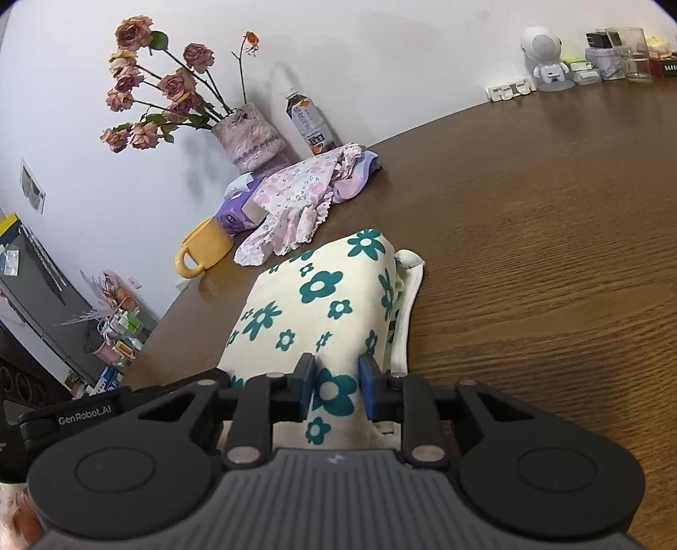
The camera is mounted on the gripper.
* **the surface at (241,33) or the surface at (318,439) in front:** The surface at (318,439)
* **foreground pick, the surface at (416,311) vs the surface at (534,418):** The surface at (534,418)
* **the surface at (306,146) camera depth:** 743mm
